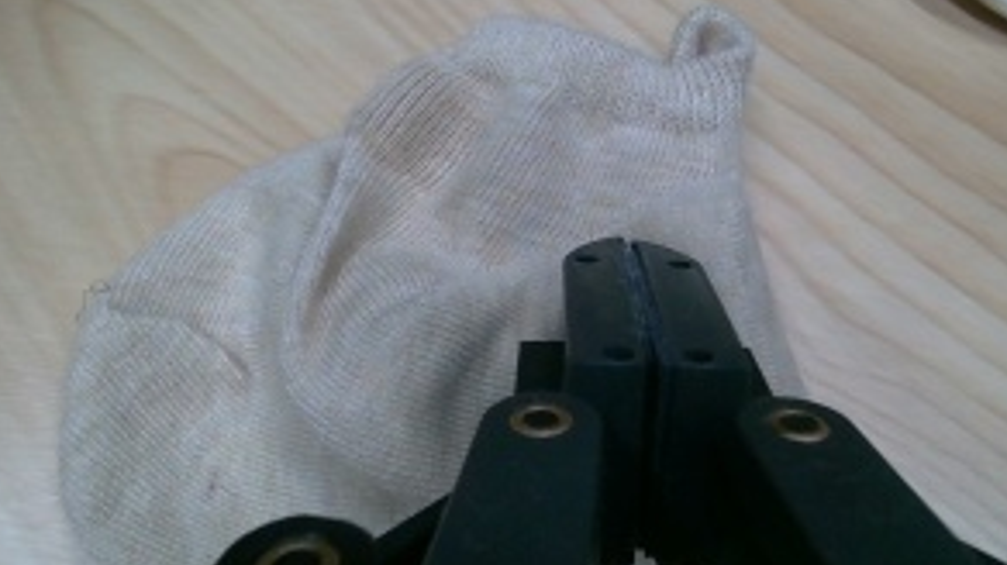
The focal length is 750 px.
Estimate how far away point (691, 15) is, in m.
0.146
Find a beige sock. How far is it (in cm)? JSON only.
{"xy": [298, 339], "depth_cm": 9.1}
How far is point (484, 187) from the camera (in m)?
0.105
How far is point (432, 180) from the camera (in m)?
0.105
